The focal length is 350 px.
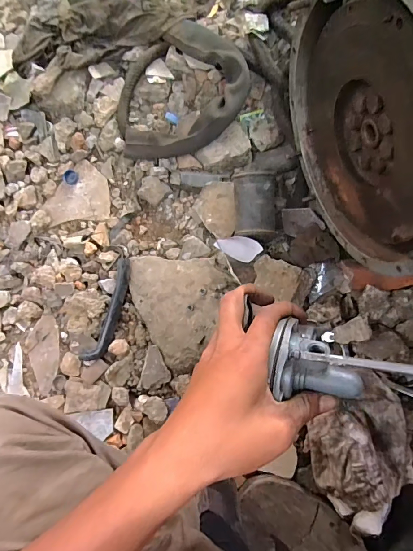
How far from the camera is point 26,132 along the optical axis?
74.5cm

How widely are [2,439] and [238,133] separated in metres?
0.612

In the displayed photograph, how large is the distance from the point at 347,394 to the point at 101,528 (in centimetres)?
18.2

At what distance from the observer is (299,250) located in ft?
2.050

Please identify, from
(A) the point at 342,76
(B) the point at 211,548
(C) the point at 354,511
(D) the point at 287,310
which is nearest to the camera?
(D) the point at 287,310

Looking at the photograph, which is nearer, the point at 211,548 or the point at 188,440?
the point at 188,440

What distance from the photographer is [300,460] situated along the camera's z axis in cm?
57.9

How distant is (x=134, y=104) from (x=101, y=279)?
1.221 feet

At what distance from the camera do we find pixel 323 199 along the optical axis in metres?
0.586

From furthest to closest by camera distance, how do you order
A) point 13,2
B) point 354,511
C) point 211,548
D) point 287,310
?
point 13,2 → point 354,511 → point 211,548 → point 287,310

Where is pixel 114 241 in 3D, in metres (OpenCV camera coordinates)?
(-0.186, -0.068, 0.706)

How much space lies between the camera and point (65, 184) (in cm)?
73.5

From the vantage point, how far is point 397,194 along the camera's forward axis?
41.0cm

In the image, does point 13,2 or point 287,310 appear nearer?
point 287,310

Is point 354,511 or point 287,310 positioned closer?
point 287,310

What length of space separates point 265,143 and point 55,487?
2.011 ft

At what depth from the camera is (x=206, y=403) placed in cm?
23.2

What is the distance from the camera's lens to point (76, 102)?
0.711 meters

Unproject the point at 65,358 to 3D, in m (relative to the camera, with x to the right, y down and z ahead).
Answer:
(-0.271, 0.159, 0.673)

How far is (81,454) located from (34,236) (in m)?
0.544

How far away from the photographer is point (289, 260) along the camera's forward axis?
2.087 feet

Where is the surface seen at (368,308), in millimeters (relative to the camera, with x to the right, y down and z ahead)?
(279, 57, 602)

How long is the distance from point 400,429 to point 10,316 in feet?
2.379
